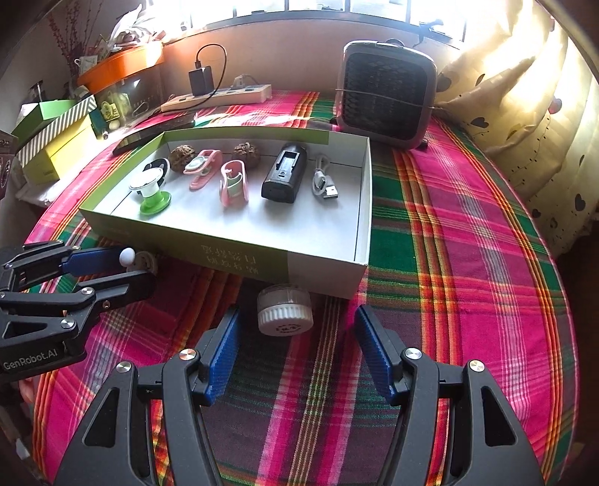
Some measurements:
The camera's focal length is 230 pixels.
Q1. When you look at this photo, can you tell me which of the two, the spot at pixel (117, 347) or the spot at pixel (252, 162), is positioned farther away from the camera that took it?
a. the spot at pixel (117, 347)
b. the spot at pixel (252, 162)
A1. b. the spot at pixel (252, 162)

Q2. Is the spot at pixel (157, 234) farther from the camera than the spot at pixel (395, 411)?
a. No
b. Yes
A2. b. Yes

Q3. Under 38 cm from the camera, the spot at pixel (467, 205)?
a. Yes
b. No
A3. a. Yes

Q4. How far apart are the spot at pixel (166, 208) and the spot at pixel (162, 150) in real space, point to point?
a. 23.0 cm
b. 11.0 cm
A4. b. 11.0 cm

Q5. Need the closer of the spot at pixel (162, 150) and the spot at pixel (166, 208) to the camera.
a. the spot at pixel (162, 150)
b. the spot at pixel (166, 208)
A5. b. the spot at pixel (166, 208)

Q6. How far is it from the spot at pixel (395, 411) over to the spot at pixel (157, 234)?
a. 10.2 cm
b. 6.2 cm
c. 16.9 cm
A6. c. 16.9 cm

